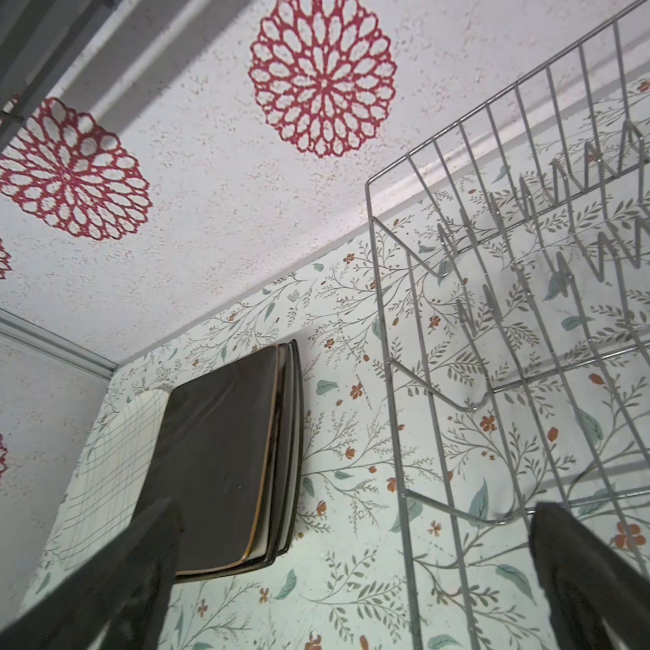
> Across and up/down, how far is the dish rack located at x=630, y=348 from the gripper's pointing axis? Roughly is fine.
Right 193 mm, down 46 mm.
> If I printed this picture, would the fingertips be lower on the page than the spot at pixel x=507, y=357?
Yes.
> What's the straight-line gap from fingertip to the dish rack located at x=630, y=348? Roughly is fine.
251 mm.
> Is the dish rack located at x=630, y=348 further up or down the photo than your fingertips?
Up.
